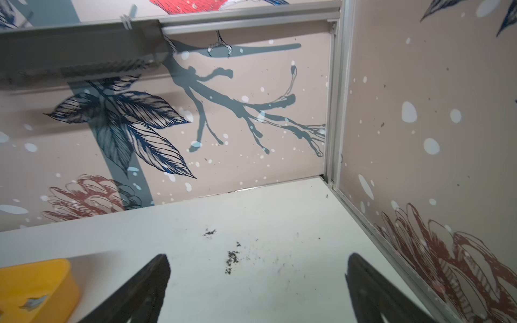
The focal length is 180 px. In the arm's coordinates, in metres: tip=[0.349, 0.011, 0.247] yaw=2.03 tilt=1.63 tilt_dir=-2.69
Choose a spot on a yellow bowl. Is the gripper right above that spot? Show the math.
Yellow bowl: pixel (49, 301)
Going straight down, the gripper lands: below the picture
Gap right in the picture ~ -0.324 m
Gap up in the picture ~ 0.102 m
Picture right, in the arm's axes = (cos(yaw), sin(yaw)) = (cos(2.03), sin(2.03)) = (-0.443, 0.896)
Picture up, in the arm's axes = (-sin(yaw), cos(yaw)) = (-0.896, -0.443)
Move = gap right * picture right + gap up * picture up = -0.324 * (-0.443, 0.896) + 0.102 * (-0.896, -0.443) = (0.052, -0.335) m
Target = tip + move = (0.349, 0.011) + (0.052, -0.335) = (0.401, -0.324) m
Distance to move = sqrt(0.052**2 + (-0.335)**2) = 0.339 m
Lined up (within 0.02 m)? 0.339 >= 0.02, so no
